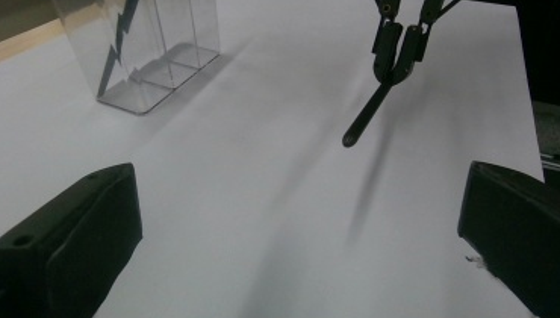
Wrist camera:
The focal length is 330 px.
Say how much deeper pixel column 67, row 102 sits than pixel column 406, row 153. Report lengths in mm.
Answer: 37
